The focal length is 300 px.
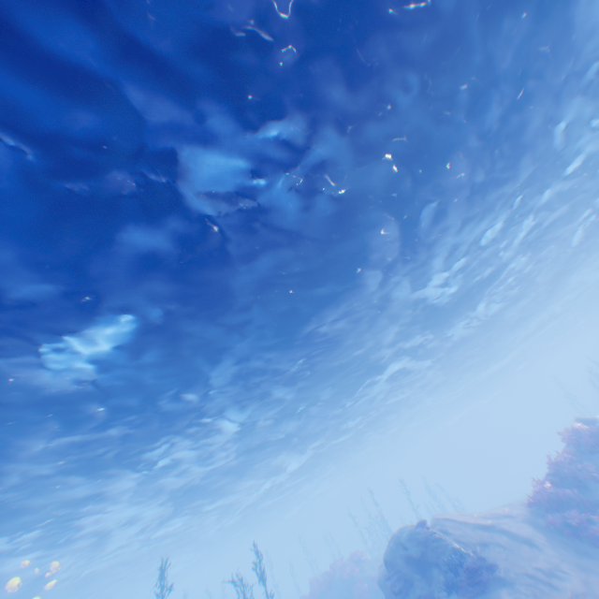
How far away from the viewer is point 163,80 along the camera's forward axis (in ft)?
17.8

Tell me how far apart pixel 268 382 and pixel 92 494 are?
1101 centimetres

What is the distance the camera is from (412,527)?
44.1 feet

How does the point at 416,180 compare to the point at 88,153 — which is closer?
the point at 88,153

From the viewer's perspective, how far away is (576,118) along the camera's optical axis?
11.3 metres

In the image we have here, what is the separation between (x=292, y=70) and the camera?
6.21 metres

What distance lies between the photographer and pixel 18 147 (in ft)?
17.2

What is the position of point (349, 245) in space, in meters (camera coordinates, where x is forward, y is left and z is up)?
(10.78, -1.80, 1.94)

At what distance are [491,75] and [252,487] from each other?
33948 millimetres

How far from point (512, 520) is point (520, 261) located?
14120mm

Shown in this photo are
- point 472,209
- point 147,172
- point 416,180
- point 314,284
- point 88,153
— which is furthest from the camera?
point 472,209

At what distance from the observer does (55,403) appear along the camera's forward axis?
9953mm

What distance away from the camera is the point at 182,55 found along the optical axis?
209 inches

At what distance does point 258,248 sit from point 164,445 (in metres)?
12.4

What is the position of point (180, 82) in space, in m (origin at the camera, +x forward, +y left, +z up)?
(5.57, 2.22, 4.03)

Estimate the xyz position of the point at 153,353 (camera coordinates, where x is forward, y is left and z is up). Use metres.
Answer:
(10.30, 5.00, -1.85)

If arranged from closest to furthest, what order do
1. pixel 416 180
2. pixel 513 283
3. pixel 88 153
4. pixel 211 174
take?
pixel 88 153 → pixel 211 174 → pixel 416 180 → pixel 513 283

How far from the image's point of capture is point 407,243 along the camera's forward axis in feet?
40.2

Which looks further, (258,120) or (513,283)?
(513,283)

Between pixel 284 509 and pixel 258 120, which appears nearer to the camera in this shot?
pixel 258 120

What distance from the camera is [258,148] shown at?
23.0 feet

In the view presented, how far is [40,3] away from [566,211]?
2220cm

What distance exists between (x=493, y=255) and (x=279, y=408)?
15.2 meters
